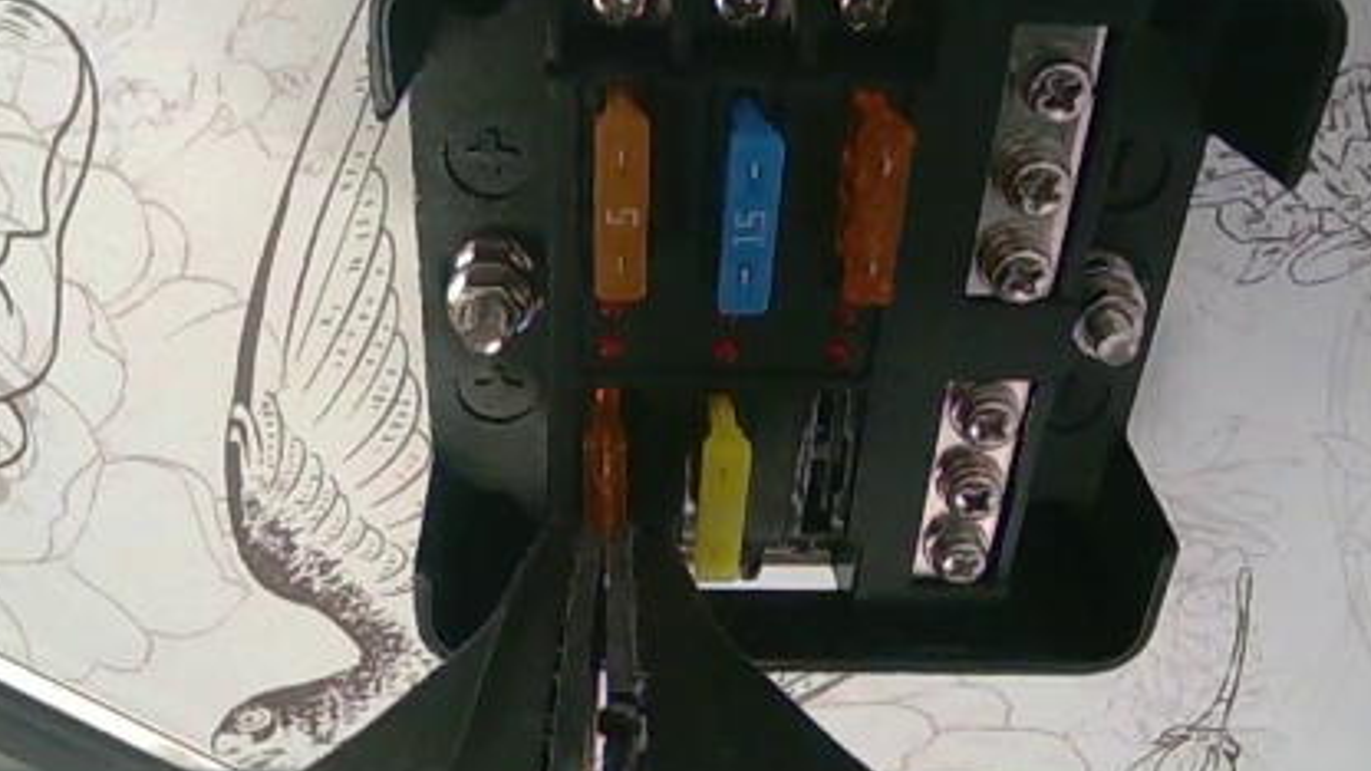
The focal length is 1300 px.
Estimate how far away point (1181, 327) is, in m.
0.171
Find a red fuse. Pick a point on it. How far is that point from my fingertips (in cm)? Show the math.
Where the fingertips would meet: pixel (567, 553), depth ≈ 14.9 cm
Red fuse: pixel (881, 143), depth ≈ 12.2 cm
Forward = object depth − fingertip depth = 12.2 − 14.9 = -2.7 cm
Right of the fingertips ≈ 3.1 cm
Down from the fingertips ≈ -4.2 cm
Total distance = √(forward² + right² + down²) = √((-2.7)² + 3.1² + (-4.2)²) = 5.9 cm
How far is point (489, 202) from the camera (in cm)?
14.0
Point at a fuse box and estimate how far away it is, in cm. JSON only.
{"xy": [809, 182], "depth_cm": 13.1}
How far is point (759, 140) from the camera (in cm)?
12.1
